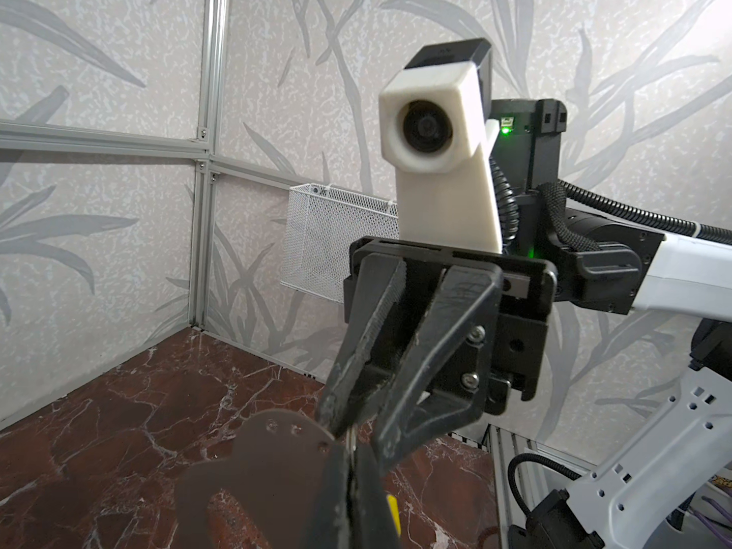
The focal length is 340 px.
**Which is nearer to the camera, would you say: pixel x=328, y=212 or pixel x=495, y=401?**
Looks like pixel x=495, y=401.

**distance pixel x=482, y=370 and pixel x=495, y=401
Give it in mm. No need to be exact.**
Best guess: 22mm.

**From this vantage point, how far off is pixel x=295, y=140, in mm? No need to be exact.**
About 701mm.

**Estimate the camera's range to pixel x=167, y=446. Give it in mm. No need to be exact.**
Estimated at 513mm.

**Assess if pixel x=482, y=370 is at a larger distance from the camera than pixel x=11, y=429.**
no

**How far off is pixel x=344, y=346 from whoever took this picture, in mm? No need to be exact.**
Around 130mm.

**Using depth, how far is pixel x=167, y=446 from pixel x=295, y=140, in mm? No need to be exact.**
It comes to 561mm.

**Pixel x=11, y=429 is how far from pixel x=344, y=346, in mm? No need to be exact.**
I get 635mm.

